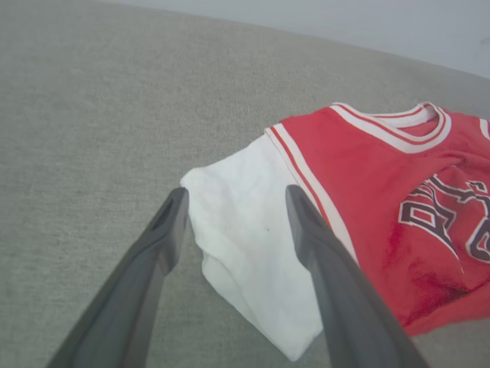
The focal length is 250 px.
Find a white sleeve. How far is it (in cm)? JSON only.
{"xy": [256, 274], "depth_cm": 16.0}
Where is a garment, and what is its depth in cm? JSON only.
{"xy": [440, 190], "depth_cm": 21.8}
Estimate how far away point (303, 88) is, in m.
0.28
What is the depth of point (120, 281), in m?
0.06
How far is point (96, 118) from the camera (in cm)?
20.3
